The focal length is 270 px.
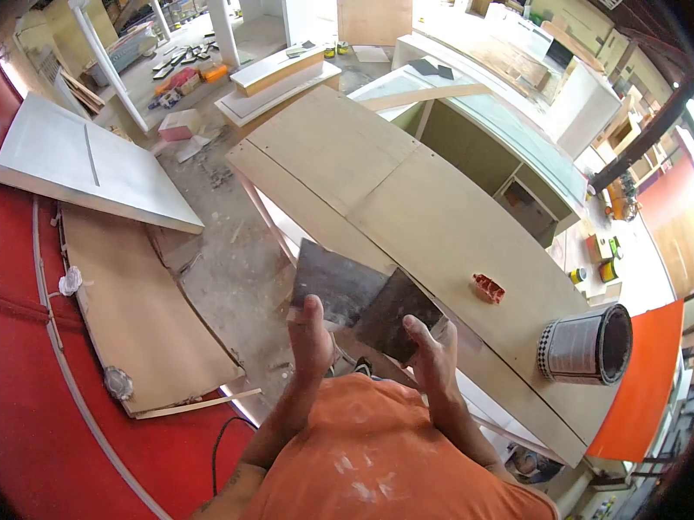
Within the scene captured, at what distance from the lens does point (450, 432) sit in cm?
31.8

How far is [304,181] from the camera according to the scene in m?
0.582

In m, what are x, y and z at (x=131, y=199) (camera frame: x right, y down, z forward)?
(-1.516, -0.414, 1.391)

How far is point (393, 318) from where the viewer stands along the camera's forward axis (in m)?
0.342

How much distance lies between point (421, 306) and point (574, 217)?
2.064 metres

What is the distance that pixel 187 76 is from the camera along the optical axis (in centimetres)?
255.2

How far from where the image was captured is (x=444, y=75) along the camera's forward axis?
1814 mm

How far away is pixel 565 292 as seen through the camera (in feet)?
1.685

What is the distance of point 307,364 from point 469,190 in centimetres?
52.0

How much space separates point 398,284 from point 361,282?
0.052 metres

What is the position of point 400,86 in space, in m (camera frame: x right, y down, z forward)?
(0.434, -1.312, 1.688)

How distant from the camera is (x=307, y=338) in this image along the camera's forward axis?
12.42 inches

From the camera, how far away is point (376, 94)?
166.9 centimetres

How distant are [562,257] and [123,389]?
152.51 inches

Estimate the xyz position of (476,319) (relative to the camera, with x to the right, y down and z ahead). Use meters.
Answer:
(0.274, 0.126, 0.504)

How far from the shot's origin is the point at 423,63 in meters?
1.851
